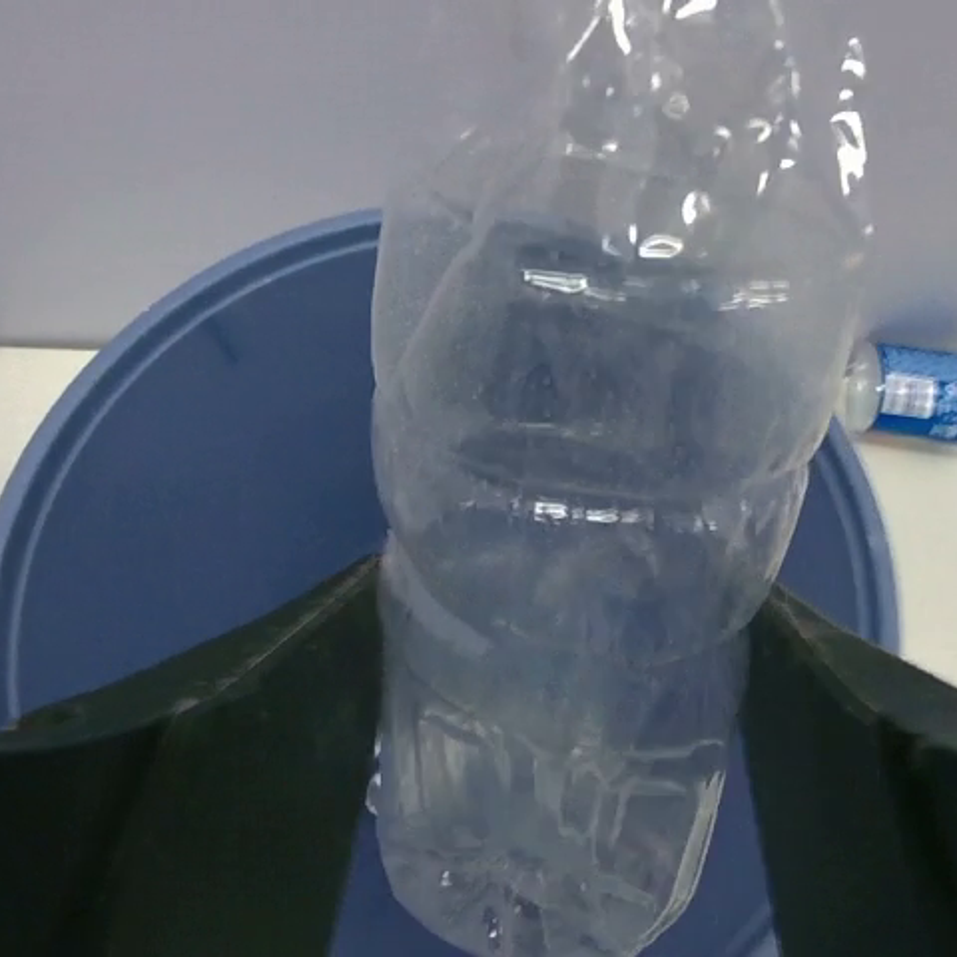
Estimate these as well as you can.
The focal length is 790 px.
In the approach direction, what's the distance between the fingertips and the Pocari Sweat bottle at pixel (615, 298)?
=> 41 mm.
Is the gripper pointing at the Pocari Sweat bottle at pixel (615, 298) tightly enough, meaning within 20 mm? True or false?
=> False.
